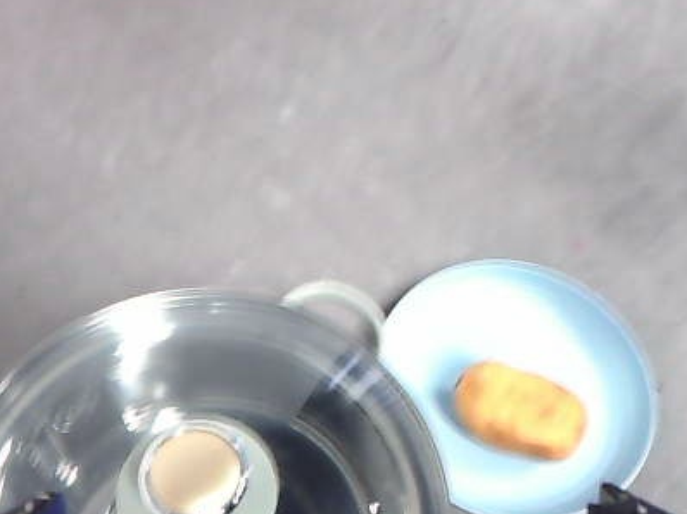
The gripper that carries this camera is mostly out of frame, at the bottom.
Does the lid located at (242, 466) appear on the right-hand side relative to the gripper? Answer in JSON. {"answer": false}
